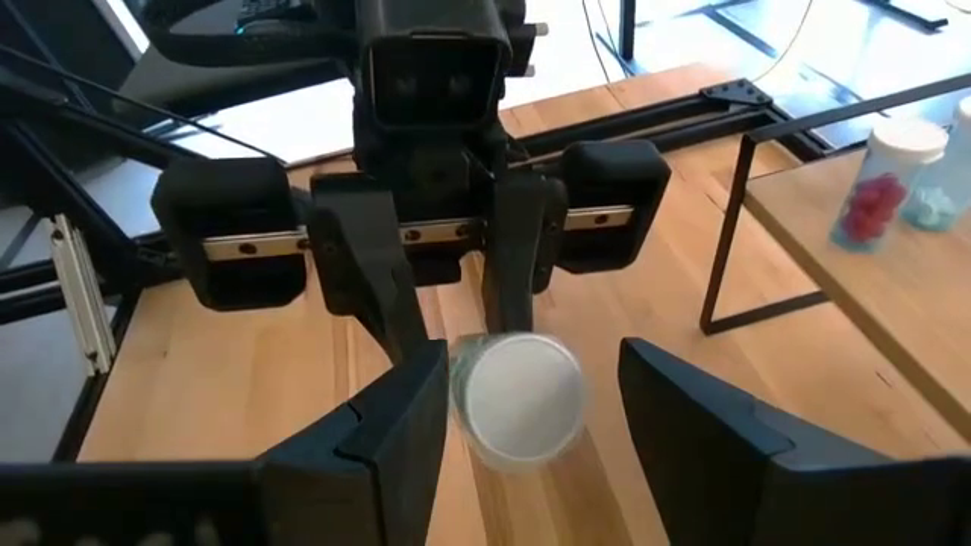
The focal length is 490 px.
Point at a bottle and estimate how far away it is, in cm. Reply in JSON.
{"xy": [908, 141], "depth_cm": 20.5}
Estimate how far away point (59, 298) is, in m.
0.522
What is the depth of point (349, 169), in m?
0.630
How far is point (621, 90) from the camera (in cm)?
66.2
